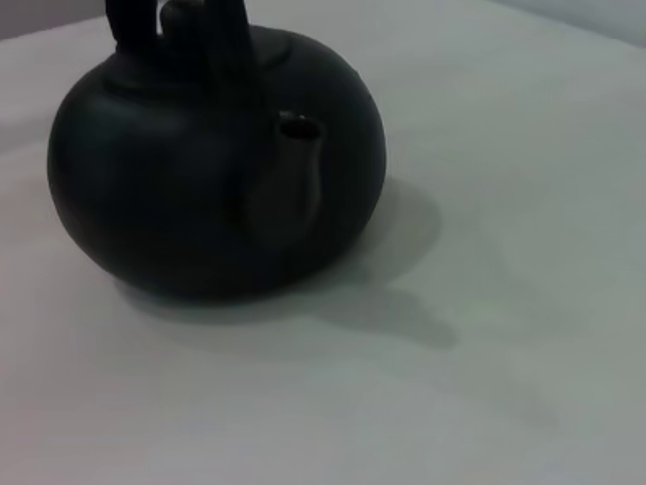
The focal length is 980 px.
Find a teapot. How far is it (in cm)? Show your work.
Position in the image: (209, 183)
Edge pixels: (96, 66), (384, 141)
Apparent size = sqrt((384 - 96)^2 + (141 - 66)^2) = 298 px
Actual size ≈ 11.3 cm
Distance = focal length * actual size / apparent size = 980 * 11.3 / 298 = 37.2 cm
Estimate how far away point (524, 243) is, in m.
0.406
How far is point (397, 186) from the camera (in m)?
0.467
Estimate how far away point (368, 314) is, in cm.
37.3
